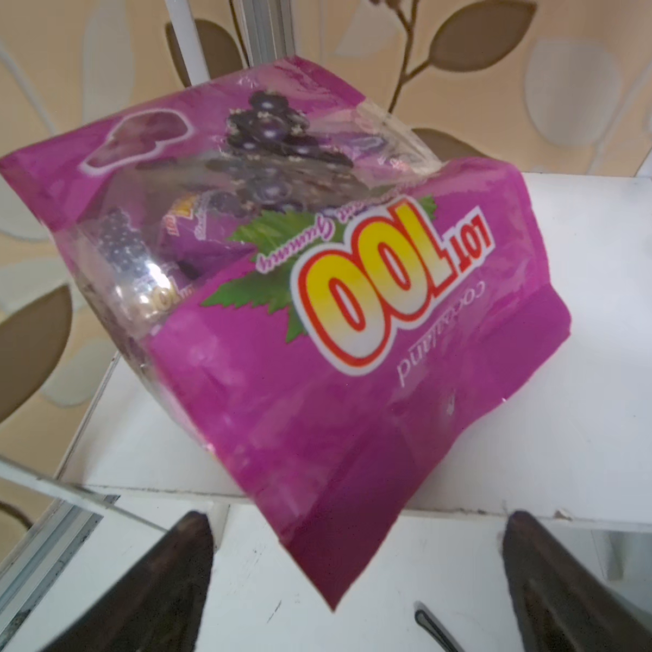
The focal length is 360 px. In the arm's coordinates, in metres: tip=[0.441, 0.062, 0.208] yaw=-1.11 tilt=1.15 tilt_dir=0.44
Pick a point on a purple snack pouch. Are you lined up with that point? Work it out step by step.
Purple snack pouch: pixel (348, 315)
Where the gripper would land, going straight down: (355, 537)
Error right in the image ~ -0.003 m
Error up in the image ~ 0.038 m
Image right, in the arm's axes = (cos(yaw), sin(yaw)) = (cos(-1.11), sin(-1.11)) = (0.445, -0.896)
Image up, in the arm's axes = (-sin(yaw), cos(yaw)) = (0.896, 0.445)
Move = error right * image right + error up * image up = -0.003 * (0.445, -0.896) + 0.038 * (0.896, 0.445) = (0.033, 0.020) m
Goal = tip + move = (0.441, 0.062) + (0.033, 0.020) = (0.474, 0.082) m
Distance to move = sqrt(0.033**2 + 0.020**2) = 0.039 m
Lined up (within 0.02 m)? 0.039 >= 0.02, so no
